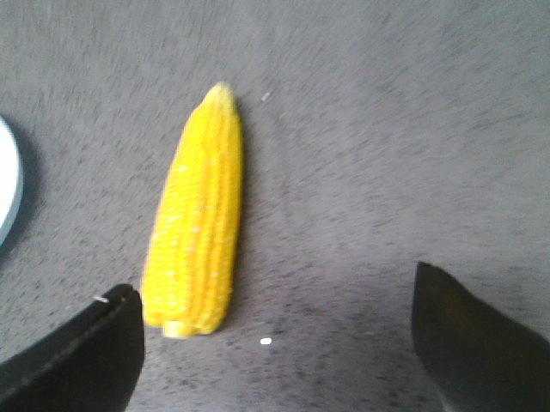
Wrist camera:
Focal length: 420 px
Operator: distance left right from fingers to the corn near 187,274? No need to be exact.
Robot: left 5 centimeters
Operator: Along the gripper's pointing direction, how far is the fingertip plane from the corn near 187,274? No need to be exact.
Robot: 11 centimeters
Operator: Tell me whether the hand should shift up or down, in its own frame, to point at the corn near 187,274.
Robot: down
